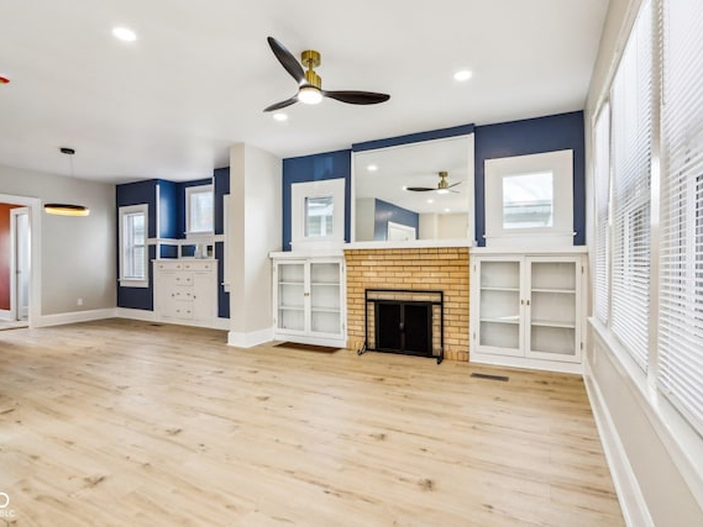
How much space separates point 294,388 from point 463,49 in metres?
3.20

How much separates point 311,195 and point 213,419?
3583 mm

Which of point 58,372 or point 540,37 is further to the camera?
point 58,372

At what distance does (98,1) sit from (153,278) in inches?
233

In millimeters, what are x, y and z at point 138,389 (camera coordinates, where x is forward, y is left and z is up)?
(3489, 1952, -1158)

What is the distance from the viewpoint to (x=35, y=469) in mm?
2144

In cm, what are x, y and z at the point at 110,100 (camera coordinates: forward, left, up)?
(383, 243, 164)

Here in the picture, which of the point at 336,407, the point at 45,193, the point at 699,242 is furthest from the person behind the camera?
the point at 45,193

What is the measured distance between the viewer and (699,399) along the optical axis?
42.1 inches

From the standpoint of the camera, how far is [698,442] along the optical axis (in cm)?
103

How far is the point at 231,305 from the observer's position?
533 centimetres

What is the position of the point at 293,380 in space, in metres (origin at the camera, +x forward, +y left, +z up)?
(3.76, 0.57, -1.16)

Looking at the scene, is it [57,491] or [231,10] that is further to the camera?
[231,10]

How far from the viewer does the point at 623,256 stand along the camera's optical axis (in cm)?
225

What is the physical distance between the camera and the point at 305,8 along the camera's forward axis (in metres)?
2.44

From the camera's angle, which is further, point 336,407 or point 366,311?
point 366,311

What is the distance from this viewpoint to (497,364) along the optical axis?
4.26 meters

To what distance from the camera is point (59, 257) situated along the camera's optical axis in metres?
7.17

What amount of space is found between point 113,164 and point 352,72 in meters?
5.07

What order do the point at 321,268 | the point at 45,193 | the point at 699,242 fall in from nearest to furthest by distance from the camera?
the point at 699,242 < the point at 321,268 < the point at 45,193

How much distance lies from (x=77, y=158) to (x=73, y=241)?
215cm

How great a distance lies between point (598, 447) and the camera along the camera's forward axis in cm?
236

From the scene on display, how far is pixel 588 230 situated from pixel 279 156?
421cm
